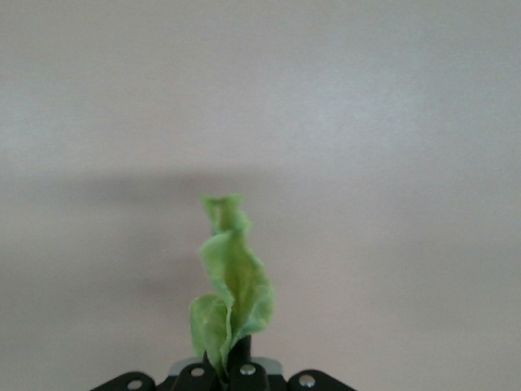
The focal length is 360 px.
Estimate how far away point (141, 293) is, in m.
0.36
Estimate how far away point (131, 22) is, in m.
0.32
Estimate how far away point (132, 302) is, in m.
0.36
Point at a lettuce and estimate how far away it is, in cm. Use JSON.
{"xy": [227, 314], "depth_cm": 13.4}
